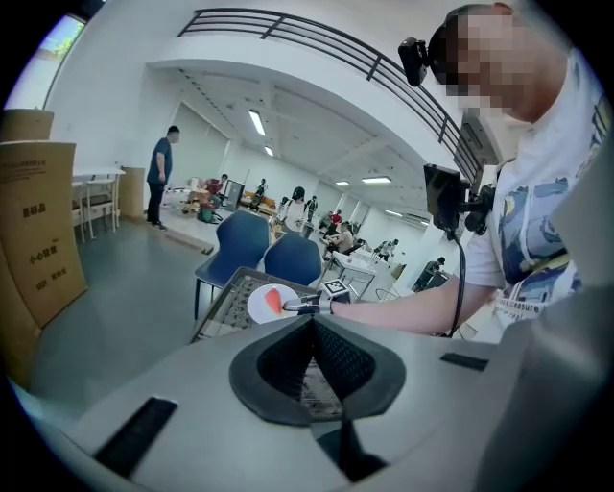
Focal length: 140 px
**Question:** If I'm looking through this camera, how far away is the plate @ (260,306)?
**Answer:** 1.3 ft

**Question:** Tell me if point (199,197) is beyond 6 ft from the camera.
**Answer:** yes

**Question:** what's the real distance point (199,197) to the plate @ (260,306)
**Answer:** 13.7 ft

